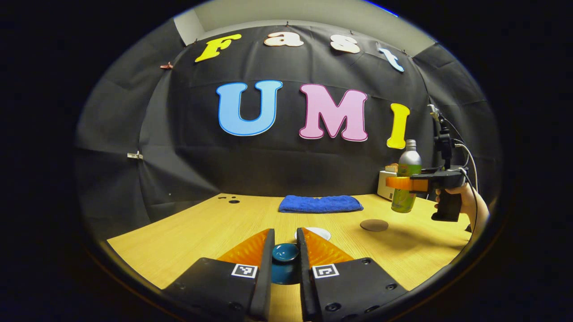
front-most of the blue towel at pixel (x=320, y=204), the table at pixel (x=179, y=232) ... the table
further back: the round brown coaster at pixel (x=374, y=225) or the spot at (x=284, y=166) ... the spot at (x=284, y=166)
line length the round brown coaster at pixel (x=374, y=225) to the blue towel at pixel (x=320, y=204) ... 0.263 m
which nearer the spot at (x=245, y=261) vs the spot at (x=271, y=183) ... the spot at (x=245, y=261)
line length the spot at (x=271, y=183) to the table at pixel (x=179, y=232) ... 0.528 m
the spot at (x=360, y=82) distance from viewpoint ... 0.617 m
depth to the spot at (x=197, y=97) ... 0.603 m
the spot at (x=275, y=170) distance from lens ... 0.720 m
